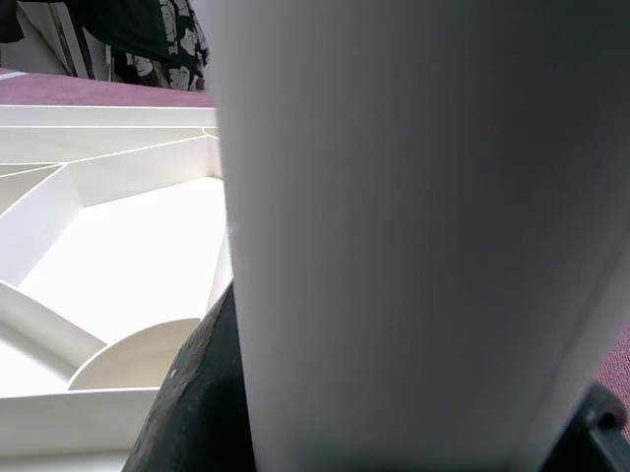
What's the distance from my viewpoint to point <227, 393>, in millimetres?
61 mm
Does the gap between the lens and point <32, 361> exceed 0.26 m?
no
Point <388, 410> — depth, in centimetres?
5.5 cm
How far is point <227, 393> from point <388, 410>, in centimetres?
2.5 cm
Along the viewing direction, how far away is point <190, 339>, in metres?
0.074 m
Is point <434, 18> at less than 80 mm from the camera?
yes
